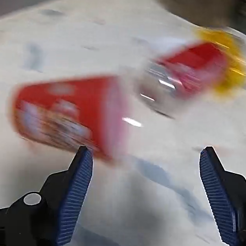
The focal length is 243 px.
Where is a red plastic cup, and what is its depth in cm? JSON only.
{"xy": [69, 118], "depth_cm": 19.5}
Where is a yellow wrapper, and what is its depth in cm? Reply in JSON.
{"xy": [231, 65], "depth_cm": 30.4}
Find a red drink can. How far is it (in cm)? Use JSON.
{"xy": [183, 74], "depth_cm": 25.7}
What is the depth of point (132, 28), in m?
0.455
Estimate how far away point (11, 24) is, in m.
0.349
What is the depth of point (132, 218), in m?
0.189
